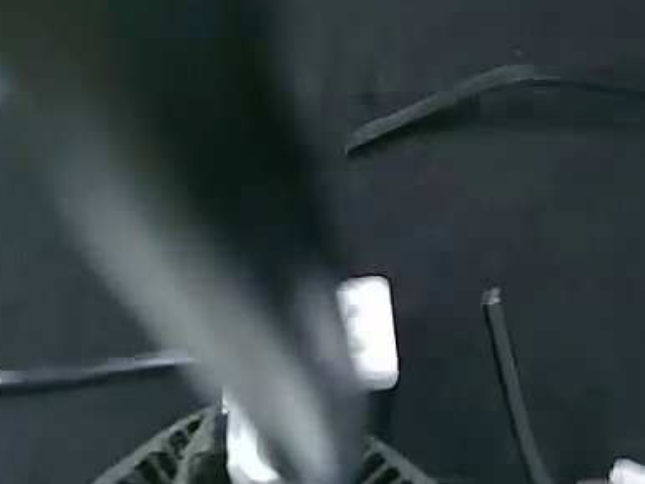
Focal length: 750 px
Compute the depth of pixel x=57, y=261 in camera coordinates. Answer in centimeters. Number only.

25.7

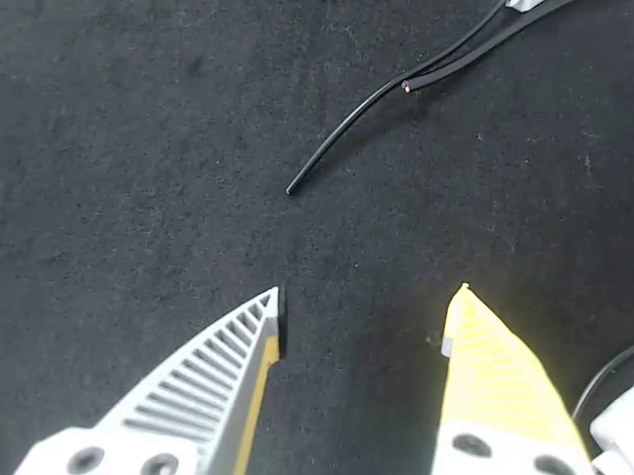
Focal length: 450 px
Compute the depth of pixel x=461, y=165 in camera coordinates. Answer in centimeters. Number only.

19.0

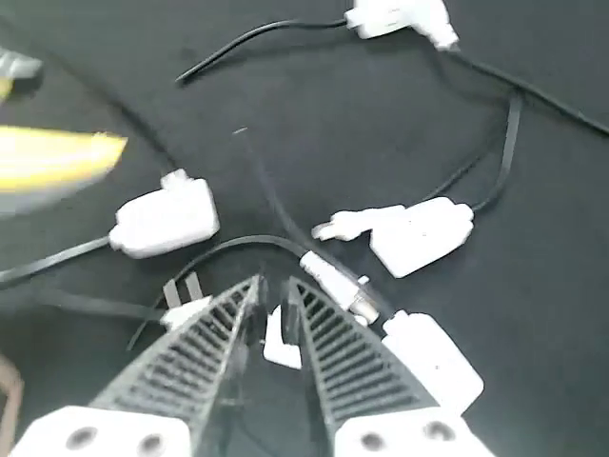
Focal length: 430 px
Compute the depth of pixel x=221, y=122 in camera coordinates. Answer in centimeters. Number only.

27.7

